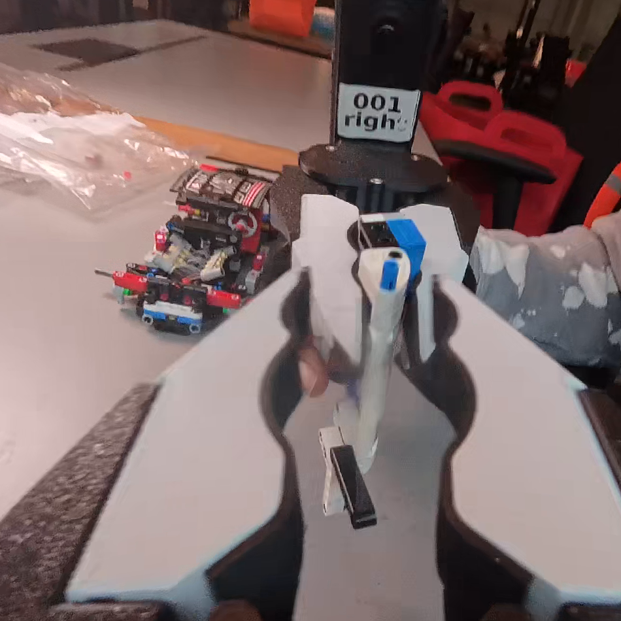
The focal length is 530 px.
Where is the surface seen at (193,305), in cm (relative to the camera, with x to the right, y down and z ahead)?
(-7.6, -0.2, 37.8)

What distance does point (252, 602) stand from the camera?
7.1 cm

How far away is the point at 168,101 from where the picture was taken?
846 millimetres

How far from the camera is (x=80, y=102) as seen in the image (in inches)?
27.98

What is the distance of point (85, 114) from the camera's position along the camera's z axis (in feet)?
2.294

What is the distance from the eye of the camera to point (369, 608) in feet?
0.753

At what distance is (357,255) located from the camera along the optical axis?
195mm

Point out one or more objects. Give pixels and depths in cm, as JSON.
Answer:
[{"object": "partly built model car", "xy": [206, 255], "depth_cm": 42.8}, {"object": "blue pin", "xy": [388, 275], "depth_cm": 15.7}, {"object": "plastic bag", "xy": [9, 125], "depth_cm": 56.8}]

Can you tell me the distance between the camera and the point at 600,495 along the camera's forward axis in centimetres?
6.8

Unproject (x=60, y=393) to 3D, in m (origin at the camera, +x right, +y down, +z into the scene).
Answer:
(-0.139, 0.048, 0.322)

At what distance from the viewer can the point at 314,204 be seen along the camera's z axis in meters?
0.227
